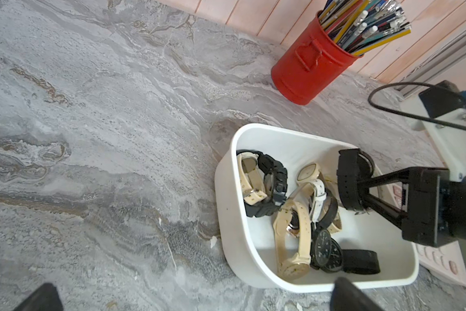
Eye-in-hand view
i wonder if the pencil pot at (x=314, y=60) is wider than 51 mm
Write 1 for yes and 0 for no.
1
